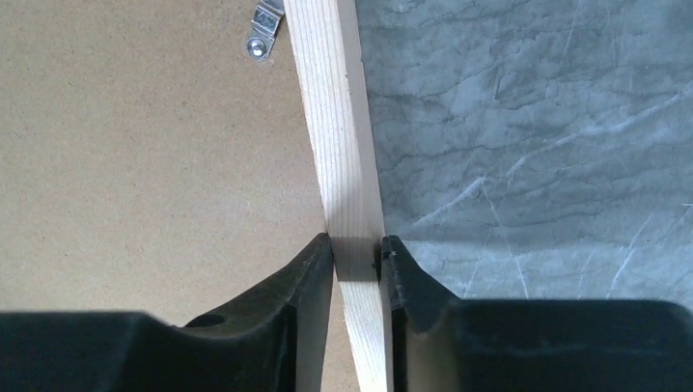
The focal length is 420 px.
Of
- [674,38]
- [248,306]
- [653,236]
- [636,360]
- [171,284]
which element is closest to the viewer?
[636,360]

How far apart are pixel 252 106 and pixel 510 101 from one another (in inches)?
3.33

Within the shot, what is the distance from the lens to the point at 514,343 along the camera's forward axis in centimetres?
3.1

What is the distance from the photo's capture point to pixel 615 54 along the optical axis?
0.374 ft

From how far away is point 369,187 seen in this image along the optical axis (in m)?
0.141

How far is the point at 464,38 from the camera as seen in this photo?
0.122 metres

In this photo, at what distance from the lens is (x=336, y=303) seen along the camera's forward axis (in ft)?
0.546

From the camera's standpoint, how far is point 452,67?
126mm

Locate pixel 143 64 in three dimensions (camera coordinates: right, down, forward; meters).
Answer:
(-0.070, -0.046, 0.149)

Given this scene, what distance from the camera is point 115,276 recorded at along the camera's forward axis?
0.611ft

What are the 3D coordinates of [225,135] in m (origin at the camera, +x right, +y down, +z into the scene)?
(-0.043, -0.021, 0.151)

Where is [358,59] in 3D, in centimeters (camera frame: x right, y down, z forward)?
(0.4, -4.2, 12.9)

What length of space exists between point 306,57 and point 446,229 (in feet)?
0.251

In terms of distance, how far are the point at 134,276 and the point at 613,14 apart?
0.199 meters

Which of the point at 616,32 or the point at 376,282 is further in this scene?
the point at 376,282

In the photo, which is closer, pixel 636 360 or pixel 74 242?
pixel 636 360

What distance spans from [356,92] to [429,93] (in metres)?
0.023

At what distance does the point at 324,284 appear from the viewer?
117 millimetres

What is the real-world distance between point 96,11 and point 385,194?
0.116 metres

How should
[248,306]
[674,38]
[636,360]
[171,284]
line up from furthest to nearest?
1. [171,284]
2. [674,38]
3. [248,306]
4. [636,360]

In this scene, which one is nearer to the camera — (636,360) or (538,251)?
(636,360)

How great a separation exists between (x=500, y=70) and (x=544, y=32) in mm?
16

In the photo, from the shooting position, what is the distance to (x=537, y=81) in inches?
4.80
